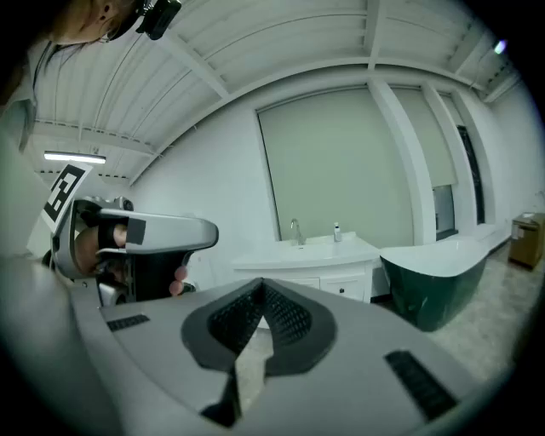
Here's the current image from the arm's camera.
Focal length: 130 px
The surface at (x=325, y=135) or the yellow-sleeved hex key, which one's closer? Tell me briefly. This photo doesn't show any yellow-sleeved hex key.
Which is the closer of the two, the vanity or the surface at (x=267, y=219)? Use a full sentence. Looking at the vanity and the surface at (x=267, y=219), the camera sits closer to the vanity.
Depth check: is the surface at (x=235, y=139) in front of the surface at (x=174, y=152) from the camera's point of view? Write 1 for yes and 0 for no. 1
